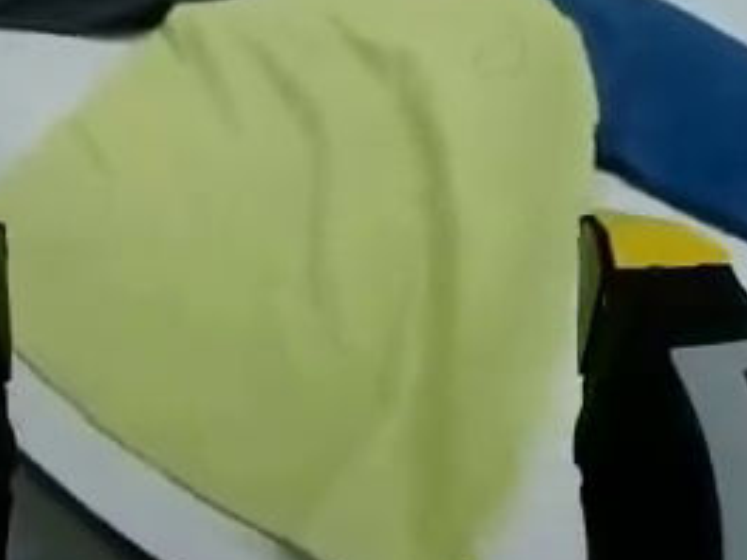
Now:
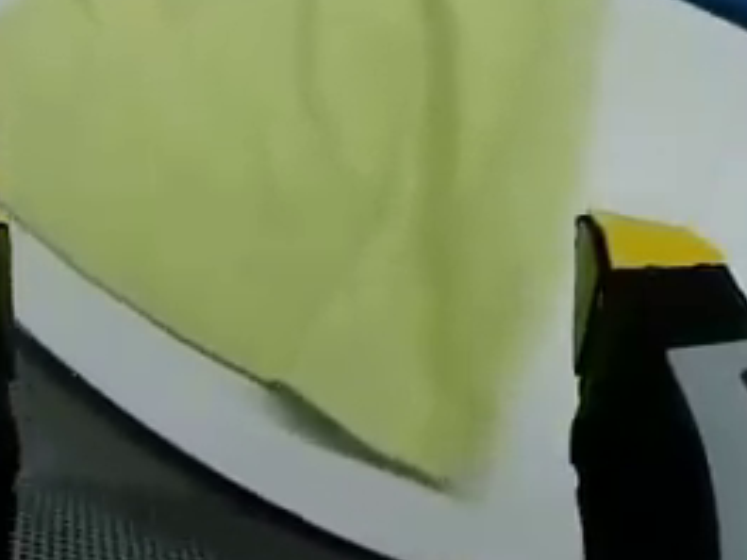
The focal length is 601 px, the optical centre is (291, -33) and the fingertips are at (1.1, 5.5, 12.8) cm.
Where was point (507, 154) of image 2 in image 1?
[500, 352]
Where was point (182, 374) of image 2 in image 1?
[190, 518]
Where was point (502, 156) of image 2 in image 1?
[495, 355]
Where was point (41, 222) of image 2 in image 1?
[56, 371]
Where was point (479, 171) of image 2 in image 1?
[474, 367]
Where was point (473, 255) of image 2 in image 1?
[466, 435]
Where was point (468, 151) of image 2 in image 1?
[465, 346]
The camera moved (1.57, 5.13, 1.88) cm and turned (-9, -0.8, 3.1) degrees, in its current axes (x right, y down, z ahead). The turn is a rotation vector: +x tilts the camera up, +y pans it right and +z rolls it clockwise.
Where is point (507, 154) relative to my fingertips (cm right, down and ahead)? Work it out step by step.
Match in image 1: (500, 352)
Lens distortion: too large to triangulate
Depth by eye ≈ 19.3 cm
Right of the camera ≈ 7.6 cm
Down from the camera ≈ 6.5 cm
From the fingertips = (right, down, depth) - fingertips = (7.6, 6.5, 19.3) - (1.1, 5.5, 12.8) = (6.5, 1.0, 6.5) cm
Between the fingers? no
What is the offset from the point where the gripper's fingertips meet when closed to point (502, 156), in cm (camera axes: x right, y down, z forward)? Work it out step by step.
Match in image 1: (495, 355)
Lens distortion: too large to triangulate
Depth by eye ≈ 19.3 cm
Right of the camera ≈ 7.4 cm
Down from the camera ≈ 6.6 cm
From the fingertips = (right, down, depth) - fingertips = (7.4, 6.6, 19.3) - (1.1, 5.5, 12.8) = (6.3, 1.1, 6.5) cm
Between the fingers? no
